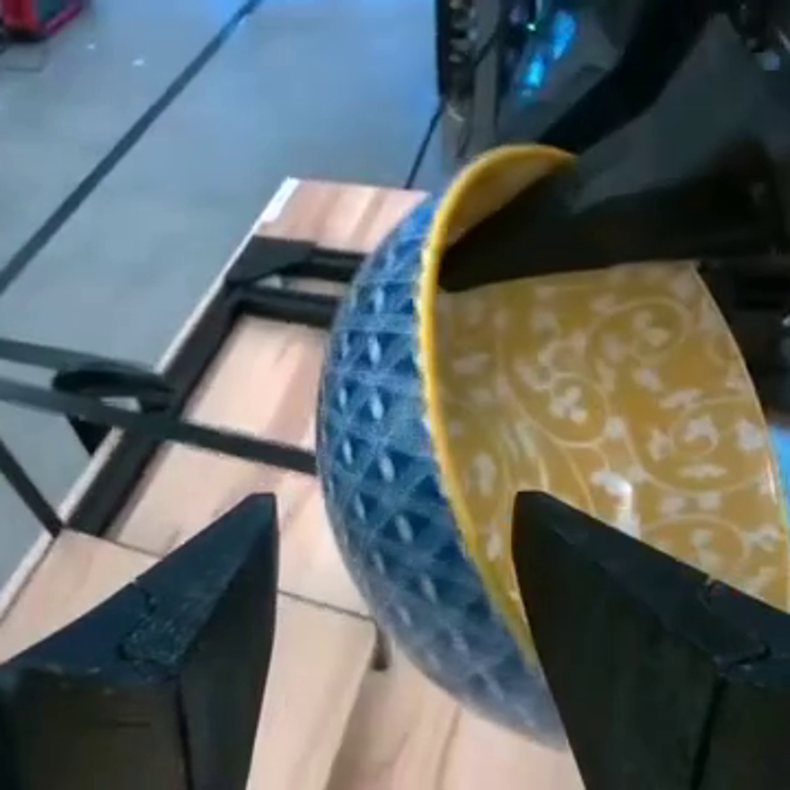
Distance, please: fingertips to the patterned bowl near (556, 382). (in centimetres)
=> It's 9.0 centimetres.
